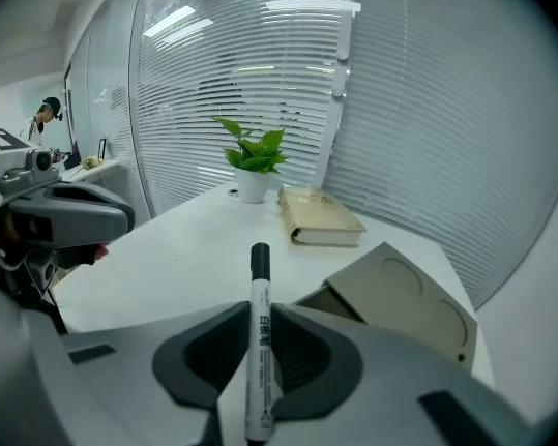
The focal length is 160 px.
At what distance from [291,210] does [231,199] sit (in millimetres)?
198

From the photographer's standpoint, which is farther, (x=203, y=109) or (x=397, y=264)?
(x=203, y=109)

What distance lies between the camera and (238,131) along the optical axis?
0.33 meters

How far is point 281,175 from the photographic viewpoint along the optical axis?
51.8cm

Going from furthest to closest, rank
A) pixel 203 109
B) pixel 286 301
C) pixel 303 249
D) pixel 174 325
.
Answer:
pixel 203 109 > pixel 303 249 > pixel 286 301 > pixel 174 325

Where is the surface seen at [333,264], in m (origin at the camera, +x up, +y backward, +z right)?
(-0.076, -0.278, 0.103)

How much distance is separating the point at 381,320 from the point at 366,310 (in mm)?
21

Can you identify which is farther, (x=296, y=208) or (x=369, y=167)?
(x=369, y=167)

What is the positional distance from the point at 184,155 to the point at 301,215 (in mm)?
614

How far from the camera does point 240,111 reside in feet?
1.47

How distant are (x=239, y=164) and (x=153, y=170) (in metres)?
0.70

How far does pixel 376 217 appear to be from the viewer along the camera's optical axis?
18.98 inches

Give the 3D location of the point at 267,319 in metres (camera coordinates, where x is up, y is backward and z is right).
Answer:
(-0.072, -0.105, -0.008)

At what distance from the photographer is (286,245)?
0.30 metres

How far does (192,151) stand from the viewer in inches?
22.77

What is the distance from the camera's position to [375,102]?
0.33 meters

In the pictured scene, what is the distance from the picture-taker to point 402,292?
0.18 m

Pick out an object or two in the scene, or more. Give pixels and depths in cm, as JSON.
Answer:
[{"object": "white marker pen", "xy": [258, 351], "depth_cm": 9.2}]
